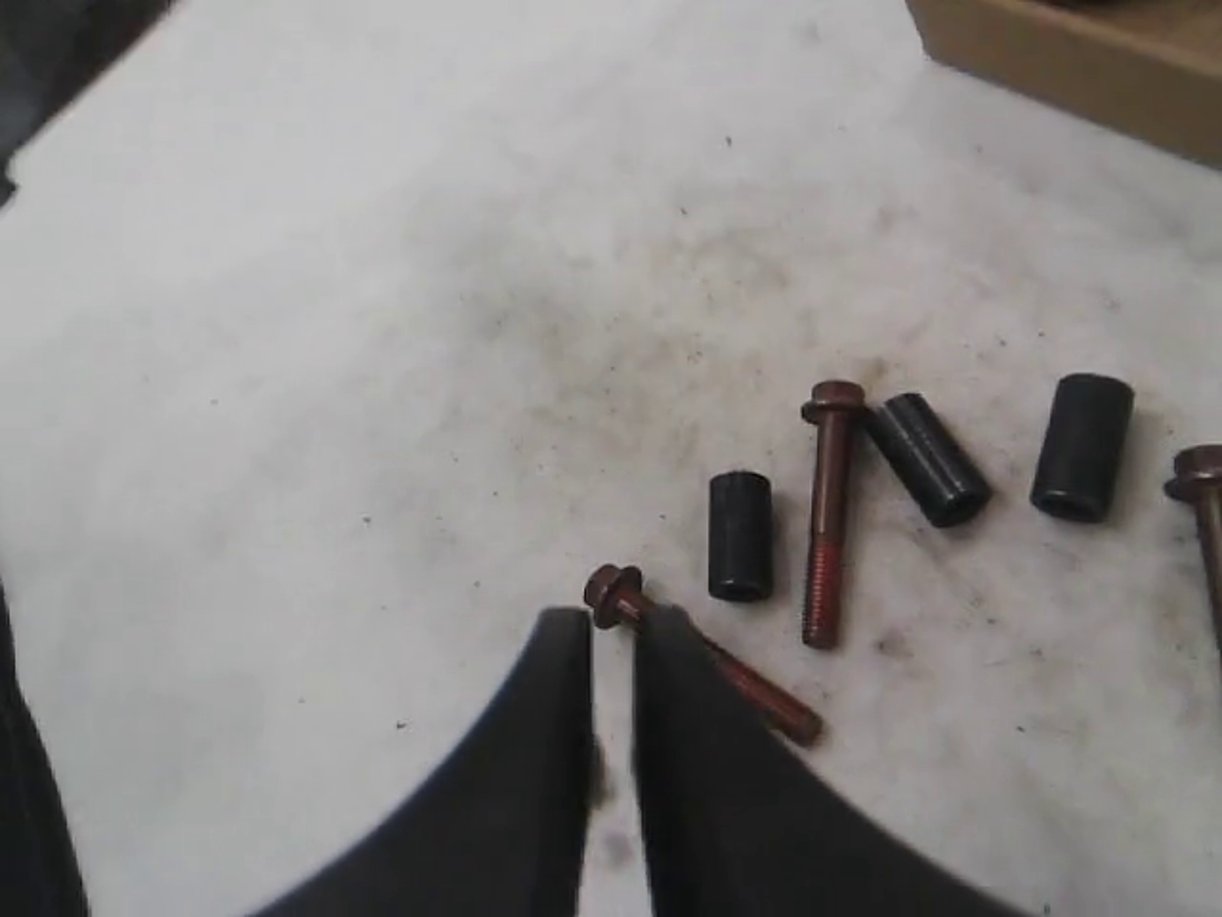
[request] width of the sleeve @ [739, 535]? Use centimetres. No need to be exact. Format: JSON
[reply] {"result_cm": 2}
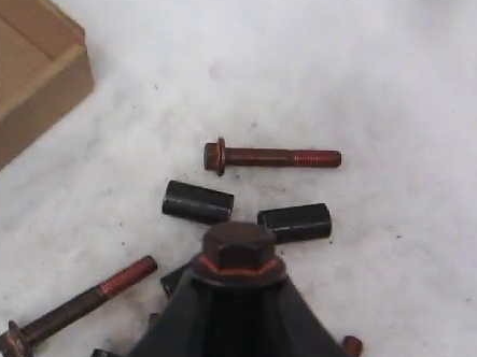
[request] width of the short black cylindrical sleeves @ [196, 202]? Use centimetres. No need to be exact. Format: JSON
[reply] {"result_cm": 2}
